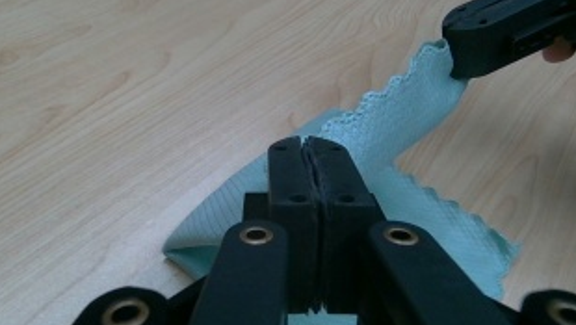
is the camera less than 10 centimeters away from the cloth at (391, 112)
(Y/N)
N
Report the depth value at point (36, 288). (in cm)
16.0 centimeters
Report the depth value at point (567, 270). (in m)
0.221 meters
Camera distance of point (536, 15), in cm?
15.0 centimeters
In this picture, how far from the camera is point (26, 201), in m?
0.182 meters
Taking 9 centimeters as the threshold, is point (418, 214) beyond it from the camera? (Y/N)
Y
